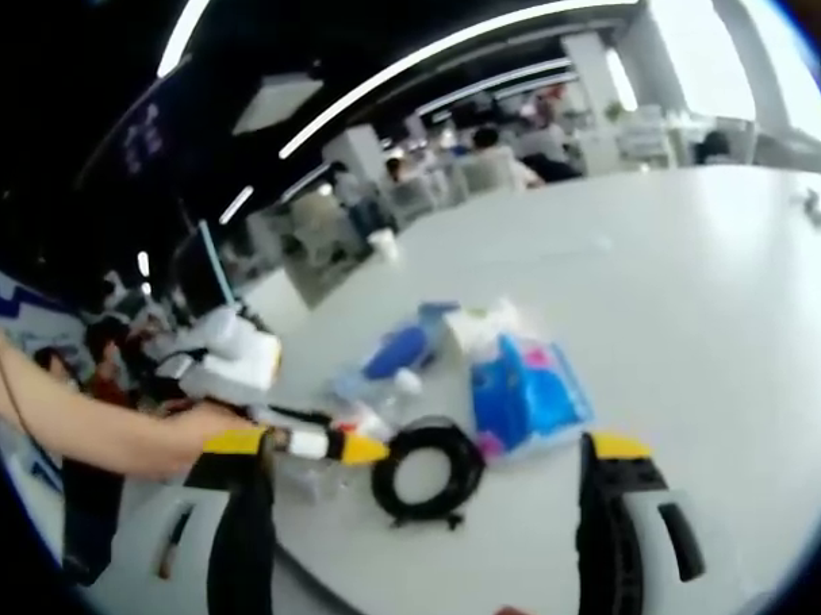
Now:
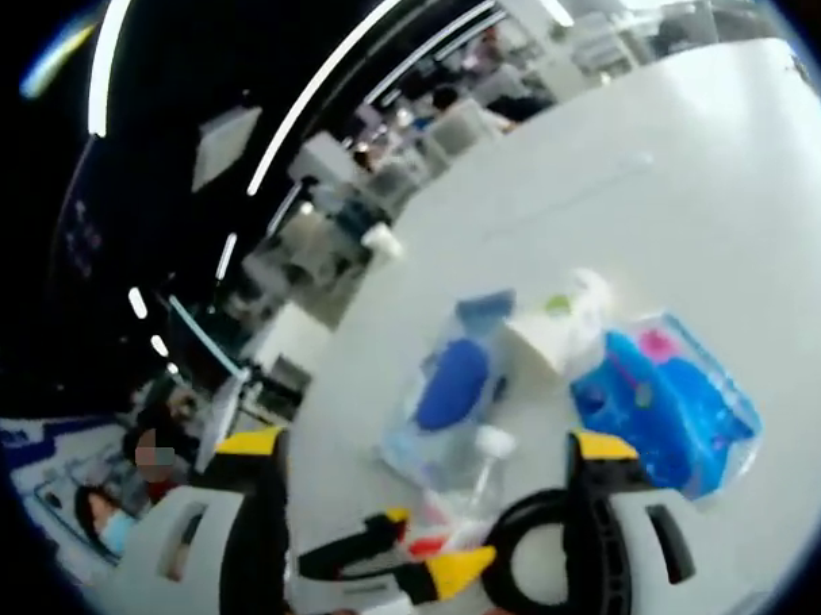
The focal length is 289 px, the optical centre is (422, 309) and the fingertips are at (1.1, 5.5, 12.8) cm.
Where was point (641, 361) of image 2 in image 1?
[518, 361]
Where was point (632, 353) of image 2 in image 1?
[514, 355]
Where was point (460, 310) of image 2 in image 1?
[421, 308]
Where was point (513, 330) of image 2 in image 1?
[447, 325]
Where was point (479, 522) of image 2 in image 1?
[382, 424]
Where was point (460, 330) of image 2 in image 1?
[416, 321]
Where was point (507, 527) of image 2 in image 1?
[400, 438]
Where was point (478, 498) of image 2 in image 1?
[385, 408]
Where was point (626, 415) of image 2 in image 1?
[498, 392]
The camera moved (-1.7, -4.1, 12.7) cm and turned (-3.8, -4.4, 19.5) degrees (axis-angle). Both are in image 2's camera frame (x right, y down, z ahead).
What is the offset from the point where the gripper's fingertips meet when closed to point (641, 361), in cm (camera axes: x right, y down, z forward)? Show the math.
In image 1: (518, 361)
Lens distortion: too large to triangulate
Estimated depth ≈ 13.8 cm
Right of the camera ≈ 13.5 cm
Down from the camera ≈ 3.2 cm
Offset = (right, down, depth) - fingertips = (13.5, 3.2, 13.8) - (1.1, 5.5, 12.8) = (12.4, -2.3, 1.0) cm
Between the fingers? no
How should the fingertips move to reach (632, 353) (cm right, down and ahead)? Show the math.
In image 1: (514, 355)
Lens distortion: too large to triangulate
Estimated depth ≈ 14.5 cm
Right of the camera ≈ 13.2 cm
Down from the camera ≈ 2.8 cm
Offset = (right, down, depth) - fingertips = (13.2, 2.8, 14.5) - (1.1, 5.5, 12.8) = (12.1, -2.7, 1.7) cm
Between the fingers? no
